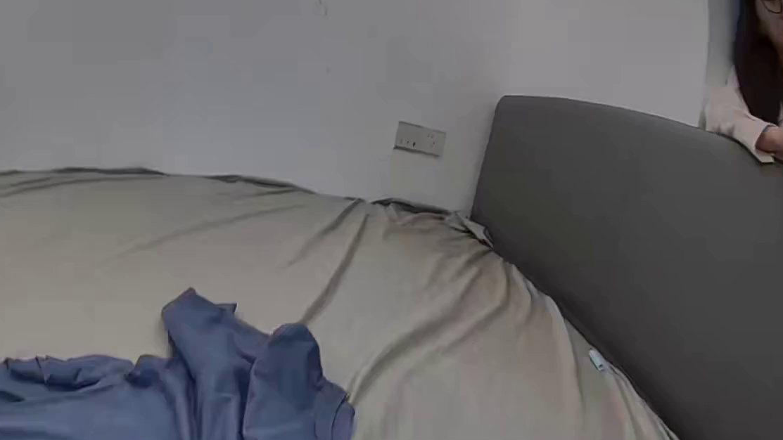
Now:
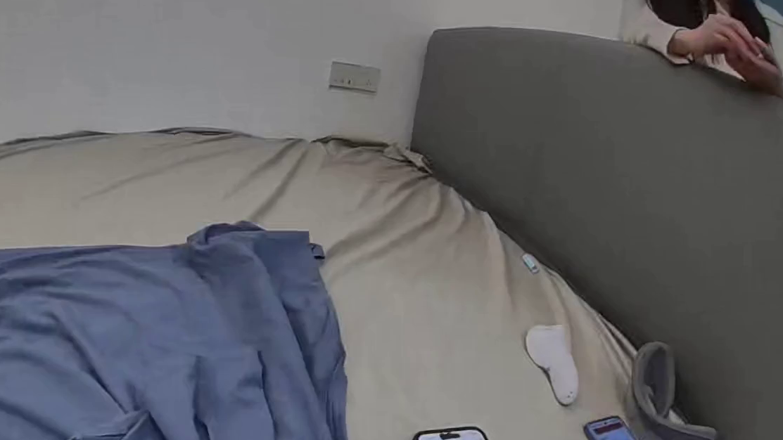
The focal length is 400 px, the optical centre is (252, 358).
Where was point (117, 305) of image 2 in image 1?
[172, 393]
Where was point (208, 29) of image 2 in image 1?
[275, 75]
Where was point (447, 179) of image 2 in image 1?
[509, 255]
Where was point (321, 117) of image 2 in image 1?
[382, 177]
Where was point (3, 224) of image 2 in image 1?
[46, 265]
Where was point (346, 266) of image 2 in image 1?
[420, 361]
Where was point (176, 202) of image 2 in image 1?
[237, 265]
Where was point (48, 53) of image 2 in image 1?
[110, 82]
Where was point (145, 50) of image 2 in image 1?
[209, 91]
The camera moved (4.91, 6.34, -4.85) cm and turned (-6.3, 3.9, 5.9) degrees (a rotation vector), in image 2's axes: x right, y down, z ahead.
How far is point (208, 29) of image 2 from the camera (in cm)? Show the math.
In image 1: (275, 75)
Lens distortion: too large to triangulate
Depth by eye ≈ 103.6 cm
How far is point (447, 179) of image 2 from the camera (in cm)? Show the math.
In image 1: (509, 255)
Lens distortion: too large to triangulate
Depth by eye ≈ 105.1 cm
